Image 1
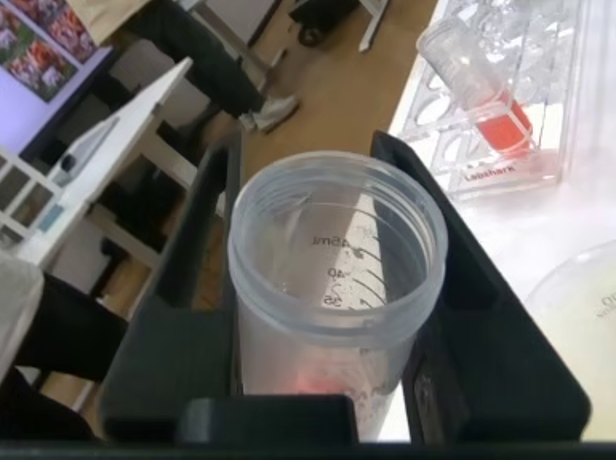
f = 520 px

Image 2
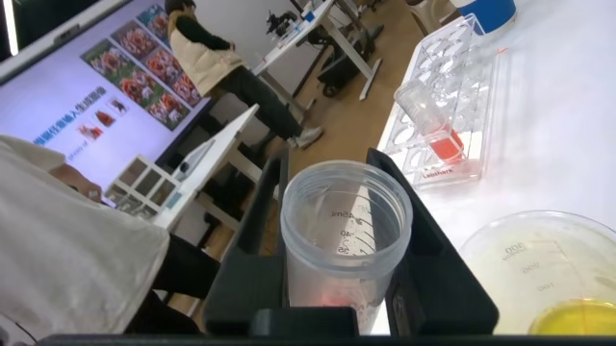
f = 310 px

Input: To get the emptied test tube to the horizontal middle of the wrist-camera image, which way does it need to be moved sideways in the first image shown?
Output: left
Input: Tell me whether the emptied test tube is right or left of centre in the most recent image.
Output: right
